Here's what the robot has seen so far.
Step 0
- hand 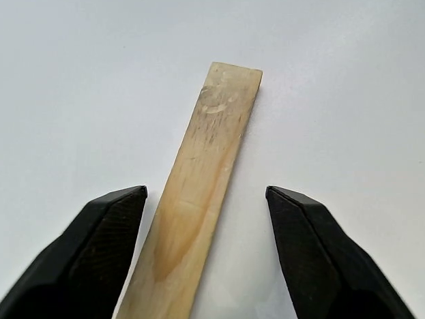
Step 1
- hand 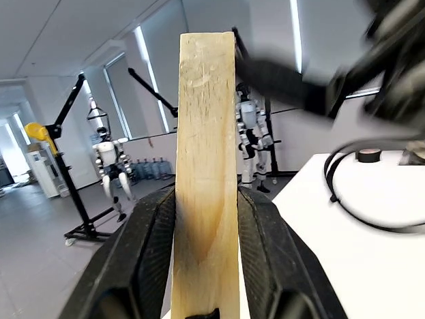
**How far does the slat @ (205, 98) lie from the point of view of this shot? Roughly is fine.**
Approx. 4 in

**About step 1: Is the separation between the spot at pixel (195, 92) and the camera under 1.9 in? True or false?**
False

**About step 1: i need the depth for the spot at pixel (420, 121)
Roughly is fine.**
Approx. 5 in

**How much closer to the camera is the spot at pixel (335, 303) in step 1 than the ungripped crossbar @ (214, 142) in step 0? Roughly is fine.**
2 in

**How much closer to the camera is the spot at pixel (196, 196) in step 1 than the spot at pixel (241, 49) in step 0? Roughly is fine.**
2 in

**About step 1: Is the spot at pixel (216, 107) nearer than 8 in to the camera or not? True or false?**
True

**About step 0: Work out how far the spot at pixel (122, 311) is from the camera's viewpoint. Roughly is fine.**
Approx. 3 in

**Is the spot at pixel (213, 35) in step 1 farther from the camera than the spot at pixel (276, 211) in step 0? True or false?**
True

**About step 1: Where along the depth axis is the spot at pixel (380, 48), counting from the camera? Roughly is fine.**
Approx. 5 in

